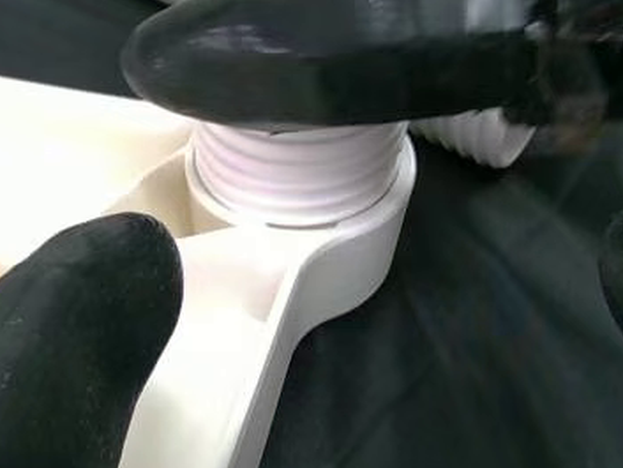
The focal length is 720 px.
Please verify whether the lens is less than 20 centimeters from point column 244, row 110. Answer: Yes.
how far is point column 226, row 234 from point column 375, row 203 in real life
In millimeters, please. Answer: 32 millimeters.
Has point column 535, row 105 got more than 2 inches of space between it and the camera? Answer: Yes.
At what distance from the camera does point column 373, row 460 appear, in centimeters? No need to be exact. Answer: 15 centimeters.
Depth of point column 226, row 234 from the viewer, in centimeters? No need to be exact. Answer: 15 centimeters.
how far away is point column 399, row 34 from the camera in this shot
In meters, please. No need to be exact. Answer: 0.10 meters.
